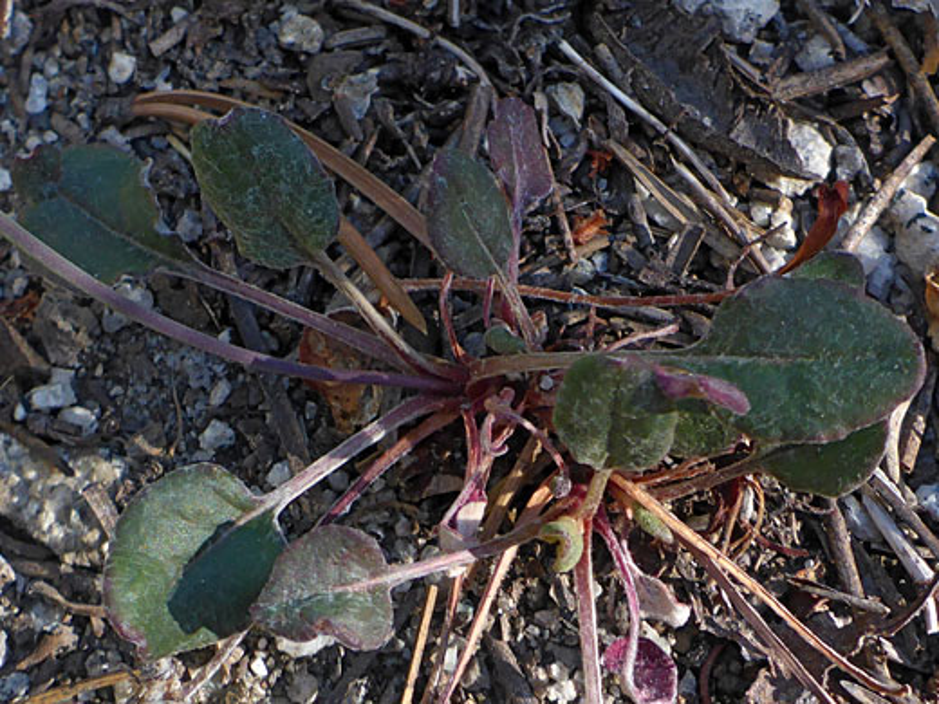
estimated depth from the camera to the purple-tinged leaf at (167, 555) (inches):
6
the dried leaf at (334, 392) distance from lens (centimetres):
17
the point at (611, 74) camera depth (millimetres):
184
